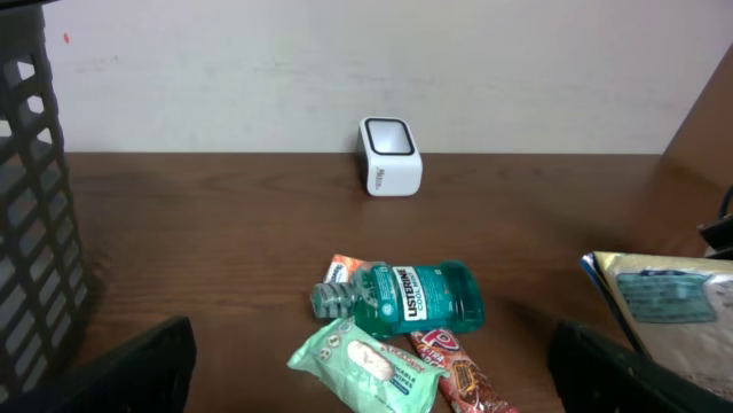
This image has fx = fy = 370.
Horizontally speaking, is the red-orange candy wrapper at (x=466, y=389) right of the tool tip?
yep

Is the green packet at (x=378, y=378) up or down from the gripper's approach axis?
down

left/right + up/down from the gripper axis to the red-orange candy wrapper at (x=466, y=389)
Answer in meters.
0.087 m to the right / 0.217 m down

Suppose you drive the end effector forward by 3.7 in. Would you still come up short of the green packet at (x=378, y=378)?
yep

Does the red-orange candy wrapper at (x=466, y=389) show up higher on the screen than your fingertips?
nope

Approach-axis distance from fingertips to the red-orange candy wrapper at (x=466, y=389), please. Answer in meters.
0.153 m

